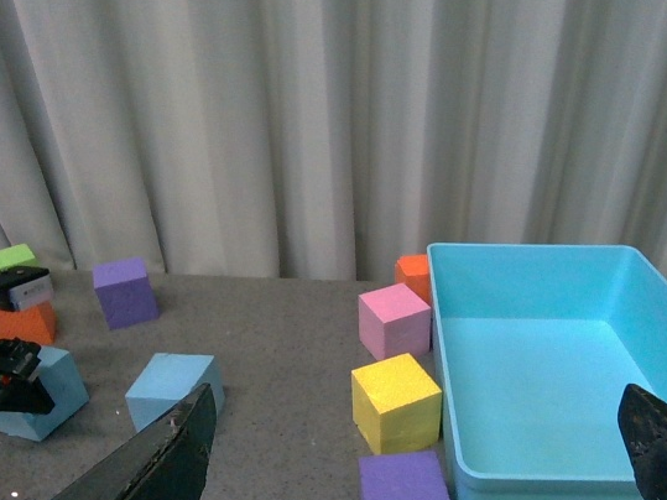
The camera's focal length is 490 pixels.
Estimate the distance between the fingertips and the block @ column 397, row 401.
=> about 312 mm
